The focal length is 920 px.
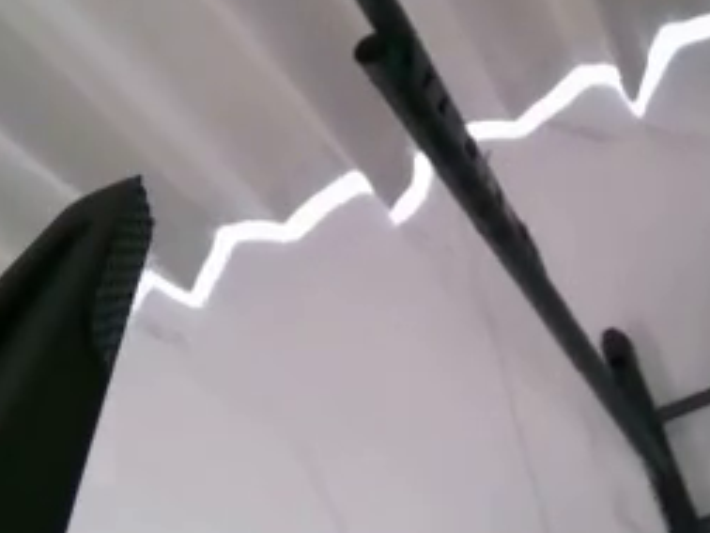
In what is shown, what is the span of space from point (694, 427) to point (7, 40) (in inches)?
39.01

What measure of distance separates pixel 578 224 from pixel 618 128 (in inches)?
6.99

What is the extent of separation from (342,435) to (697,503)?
488mm

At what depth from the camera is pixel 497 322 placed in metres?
1.283

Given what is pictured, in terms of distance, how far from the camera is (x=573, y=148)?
138.1cm

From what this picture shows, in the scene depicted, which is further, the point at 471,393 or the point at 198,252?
the point at 198,252

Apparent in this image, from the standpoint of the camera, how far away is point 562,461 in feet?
3.697

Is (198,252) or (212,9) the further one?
(198,252)

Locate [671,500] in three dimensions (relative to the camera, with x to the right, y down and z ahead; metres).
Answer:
(0.363, 0.267, 1.026)

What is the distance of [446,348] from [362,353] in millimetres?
133

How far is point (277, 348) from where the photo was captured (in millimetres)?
1440

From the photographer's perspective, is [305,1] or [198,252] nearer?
[305,1]

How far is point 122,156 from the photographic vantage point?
4.523 feet

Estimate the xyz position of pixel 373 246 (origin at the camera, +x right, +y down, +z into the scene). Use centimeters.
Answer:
(3.3, -3.2, 146.8)

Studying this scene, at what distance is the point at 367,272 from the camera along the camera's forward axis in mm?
1444

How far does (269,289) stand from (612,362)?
0.603m

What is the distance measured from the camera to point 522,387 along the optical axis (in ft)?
3.964

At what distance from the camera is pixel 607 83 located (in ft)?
4.526

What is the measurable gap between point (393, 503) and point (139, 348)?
1.897 feet

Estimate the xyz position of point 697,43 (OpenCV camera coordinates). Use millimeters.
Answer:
(533, -346, 1369)

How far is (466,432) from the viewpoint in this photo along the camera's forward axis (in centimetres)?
120.9
